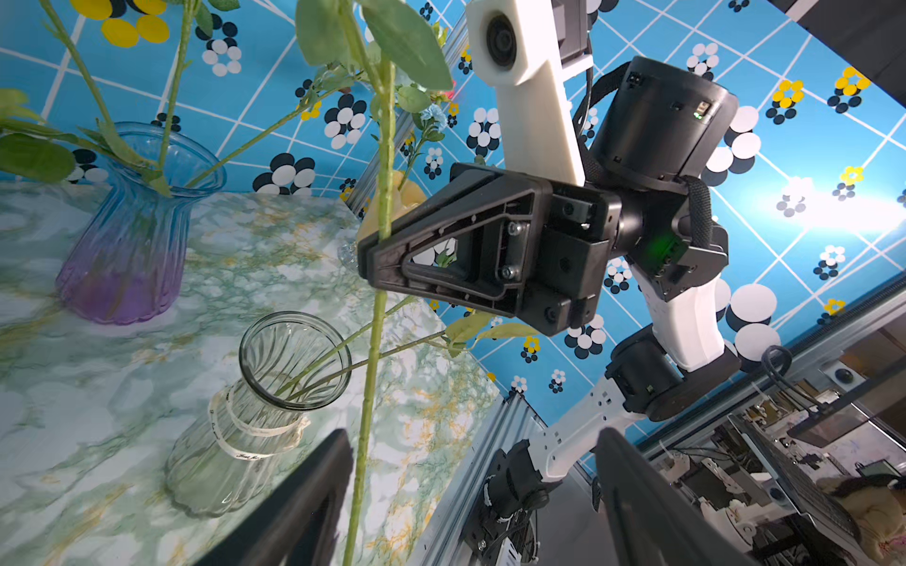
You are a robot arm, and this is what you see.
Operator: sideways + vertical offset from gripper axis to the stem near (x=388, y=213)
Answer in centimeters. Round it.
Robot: Left by 3 cm, up by 5 cm.
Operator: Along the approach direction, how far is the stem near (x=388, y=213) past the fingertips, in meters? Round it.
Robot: Roughly 0.06 m.
